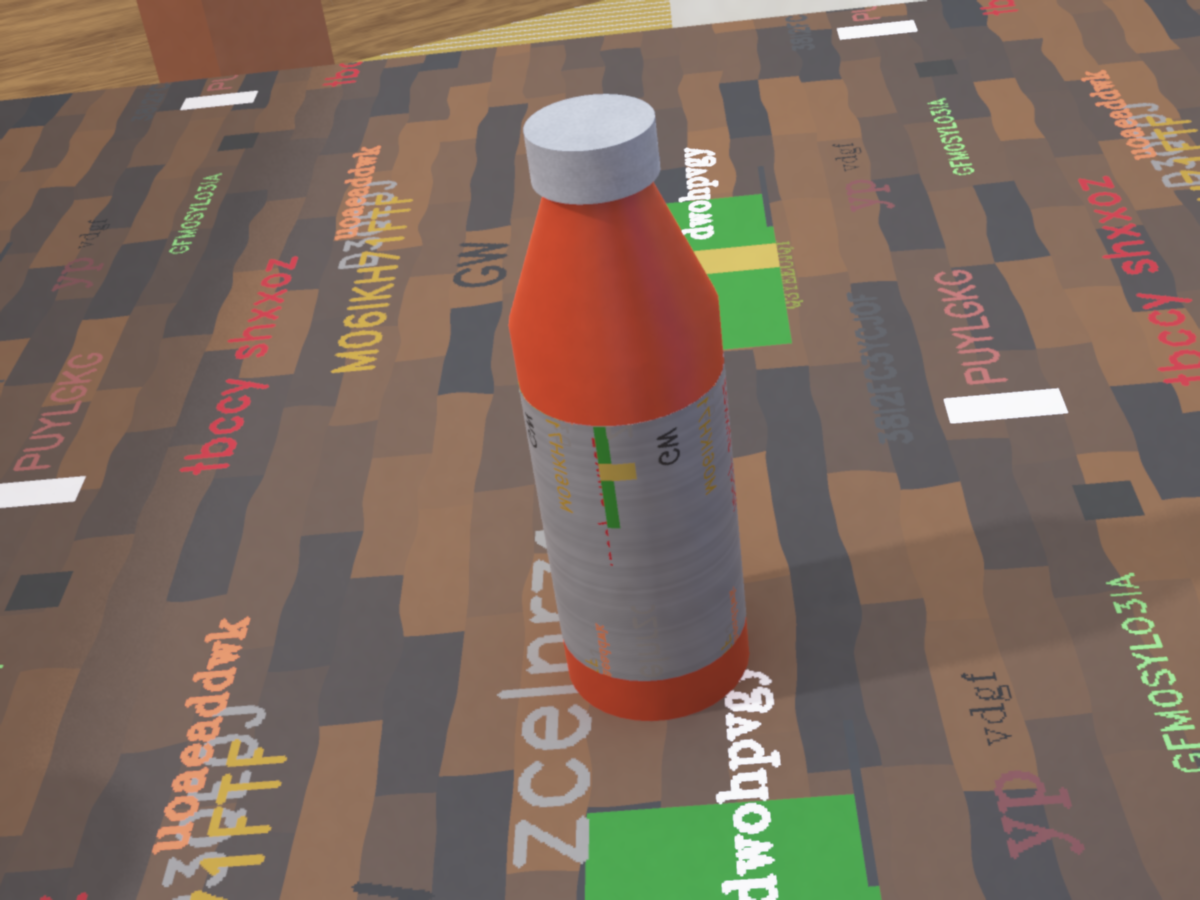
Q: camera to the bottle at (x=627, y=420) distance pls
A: Roughly 38.9 cm
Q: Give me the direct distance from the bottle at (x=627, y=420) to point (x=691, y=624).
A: Roughly 6.8 cm
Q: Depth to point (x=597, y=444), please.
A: Roughly 39.3 cm
